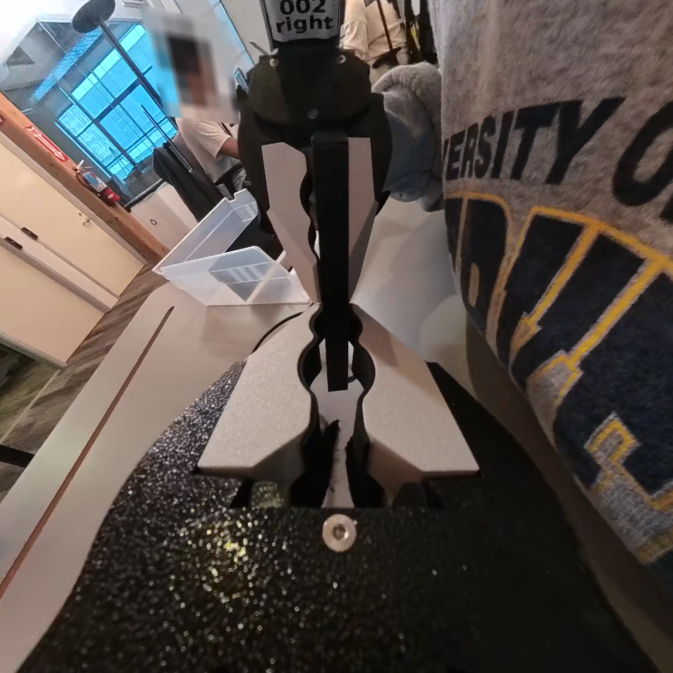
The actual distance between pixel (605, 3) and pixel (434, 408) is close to 10.8 cm.
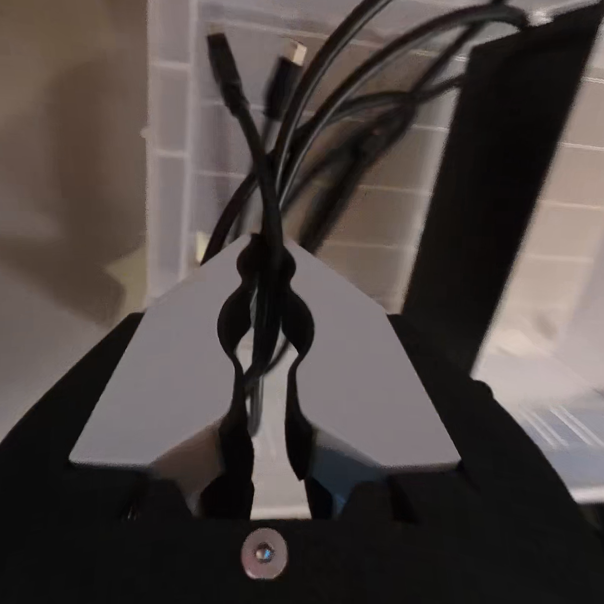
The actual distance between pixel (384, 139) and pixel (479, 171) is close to 5.0 cm.
